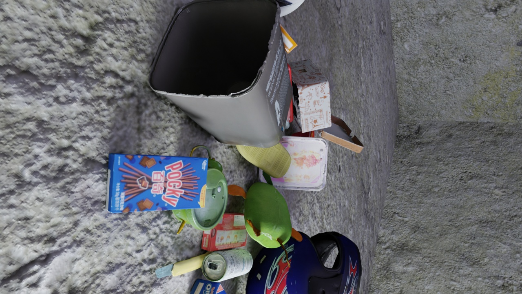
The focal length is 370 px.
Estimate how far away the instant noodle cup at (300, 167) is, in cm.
98.3
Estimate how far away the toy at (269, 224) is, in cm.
85.5
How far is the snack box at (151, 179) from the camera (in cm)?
58.5
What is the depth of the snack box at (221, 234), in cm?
82.6
